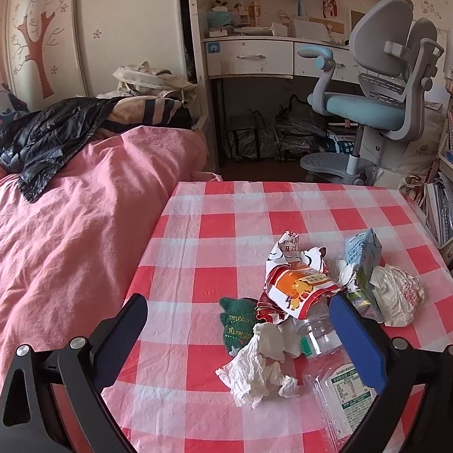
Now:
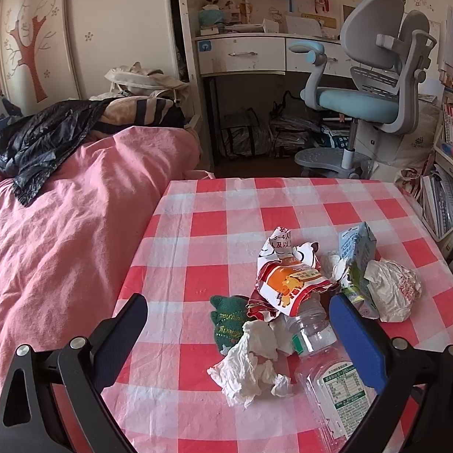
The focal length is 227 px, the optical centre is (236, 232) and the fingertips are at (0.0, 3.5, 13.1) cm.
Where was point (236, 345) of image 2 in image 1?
[245, 347]
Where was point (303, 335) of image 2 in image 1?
[312, 338]
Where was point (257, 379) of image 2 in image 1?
[265, 380]
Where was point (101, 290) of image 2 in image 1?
[108, 289]
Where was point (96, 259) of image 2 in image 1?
[103, 258]
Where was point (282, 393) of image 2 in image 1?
[288, 394]
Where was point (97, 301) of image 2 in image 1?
[104, 300]
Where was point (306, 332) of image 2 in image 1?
[314, 335]
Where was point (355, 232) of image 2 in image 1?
[362, 238]
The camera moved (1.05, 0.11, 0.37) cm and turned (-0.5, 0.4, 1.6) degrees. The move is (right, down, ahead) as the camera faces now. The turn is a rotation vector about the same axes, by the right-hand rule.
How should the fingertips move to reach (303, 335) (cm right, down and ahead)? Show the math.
Match in image 1: (312, 338)
Lens distortion: too large to triangulate
Estimated depth ≈ 17.9 cm
Right of the camera ≈ 5.9 cm
Down from the camera ≈ 9.1 cm
From the fingertips = (right, down, depth) − fingertips = (5.9, 9.1, 17.9) − (0.0, 3.5, 13.1) = (5.9, 5.6, 4.8) cm
Between the fingers? no
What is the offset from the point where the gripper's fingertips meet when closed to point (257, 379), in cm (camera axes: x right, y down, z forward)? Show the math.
Match in image 1: (265, 380)
Lens distortion: too large to triangulate
Estimated depth ≈ 17.2 cm
Right of the camera ≈ 1.8 cm
Down from the camera ≈ 13.3 cm
From the fingertips = (right, down, depth) − fingertips = (1.8, 13.3, 17.2) − (0.0, 3.5, 13.1) = (1.8, 9.8, 4.1) cm
Between the fingers? no
